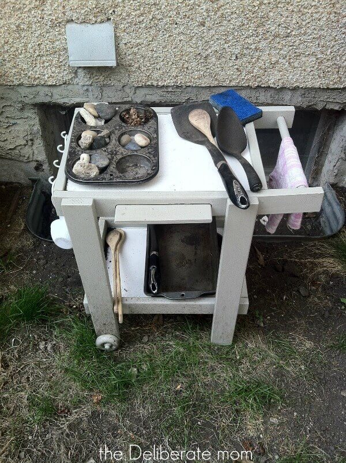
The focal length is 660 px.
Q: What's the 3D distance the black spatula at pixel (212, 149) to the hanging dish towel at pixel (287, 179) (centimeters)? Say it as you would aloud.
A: sixteen centimetres
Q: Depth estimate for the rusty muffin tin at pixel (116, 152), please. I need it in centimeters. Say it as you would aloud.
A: one hundred thirty-one centimetres
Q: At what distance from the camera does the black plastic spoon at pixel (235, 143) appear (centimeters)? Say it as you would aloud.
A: one hundred thirty-four centimetres
